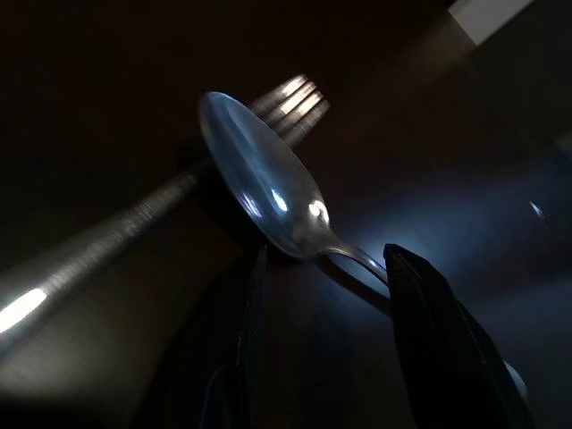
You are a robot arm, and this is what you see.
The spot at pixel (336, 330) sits 12.2 centimetres from the camera.
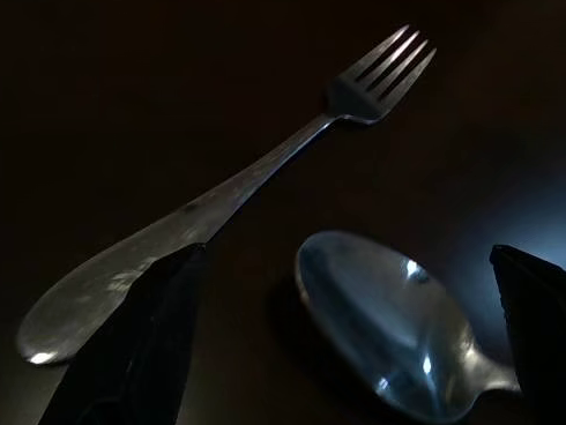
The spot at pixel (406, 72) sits 24.0 centimetres from the camera.
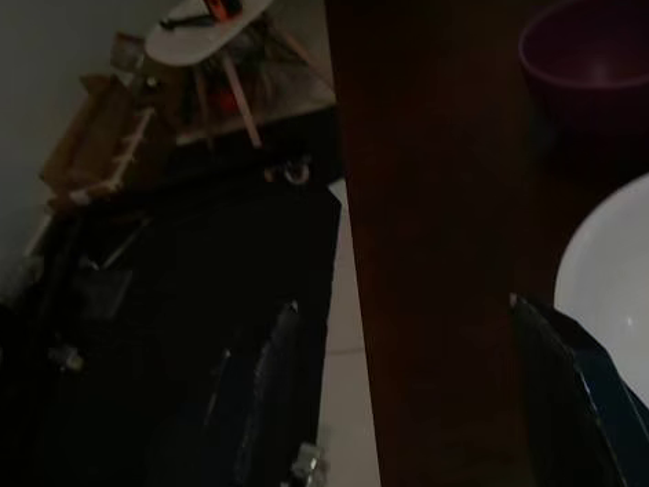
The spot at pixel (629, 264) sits 22.9 centimetres from the camera.
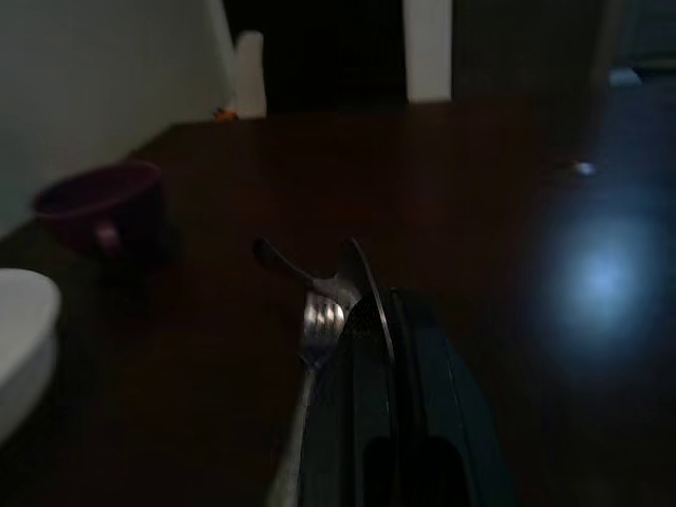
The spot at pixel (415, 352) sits 7.9 centimetres from the camera.
